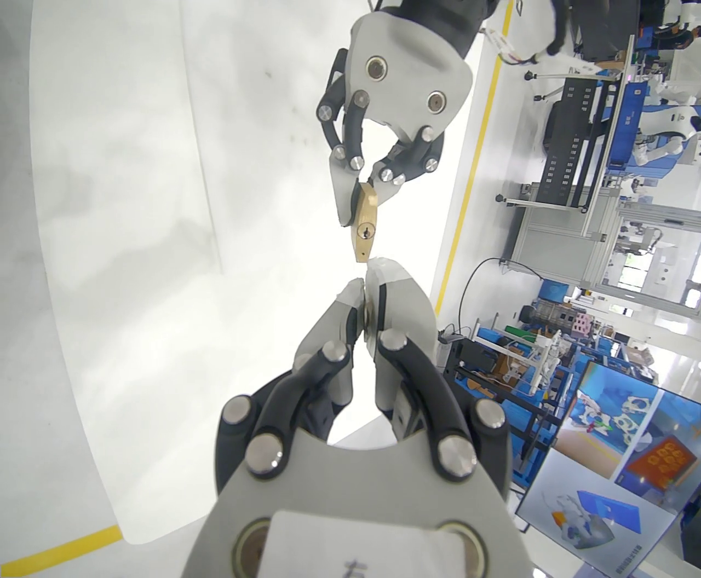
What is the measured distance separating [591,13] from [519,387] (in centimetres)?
437.2

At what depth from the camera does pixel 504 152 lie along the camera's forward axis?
2360 mm

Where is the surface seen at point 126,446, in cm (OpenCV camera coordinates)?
(-25.9, 19.4, 27.5)

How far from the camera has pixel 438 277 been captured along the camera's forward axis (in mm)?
2089

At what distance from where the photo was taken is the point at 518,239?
2.932m

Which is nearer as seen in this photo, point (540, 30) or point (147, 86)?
point (147, 86)

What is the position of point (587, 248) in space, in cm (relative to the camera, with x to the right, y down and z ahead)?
(234.9, -29.1, 248.7)

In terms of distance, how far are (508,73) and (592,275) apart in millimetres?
2024

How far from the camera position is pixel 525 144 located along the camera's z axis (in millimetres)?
2667

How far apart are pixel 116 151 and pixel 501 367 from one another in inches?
131.23

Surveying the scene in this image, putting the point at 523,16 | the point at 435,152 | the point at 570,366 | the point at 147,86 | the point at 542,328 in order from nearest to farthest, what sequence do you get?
the point at 435,152
the point at 147,86
the point at 523,16
the point at 570,366
the point at 542,328

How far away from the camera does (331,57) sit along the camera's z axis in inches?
11.42

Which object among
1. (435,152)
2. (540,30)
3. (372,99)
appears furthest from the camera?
(540,30)

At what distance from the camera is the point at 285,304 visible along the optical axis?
1.168 feet

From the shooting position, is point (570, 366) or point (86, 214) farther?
point (570, 366)

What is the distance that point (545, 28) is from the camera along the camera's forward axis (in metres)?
2.338

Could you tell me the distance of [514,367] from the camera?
2756mm

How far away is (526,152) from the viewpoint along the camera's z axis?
275.7 centimetres

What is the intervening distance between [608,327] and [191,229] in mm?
7129

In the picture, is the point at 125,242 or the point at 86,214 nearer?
the point at 86,214

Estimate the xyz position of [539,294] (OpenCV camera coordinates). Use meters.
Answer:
(3.836, 0.340, 5.231)

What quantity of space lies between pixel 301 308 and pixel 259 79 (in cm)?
27.3

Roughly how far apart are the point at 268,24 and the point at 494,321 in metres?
4.012
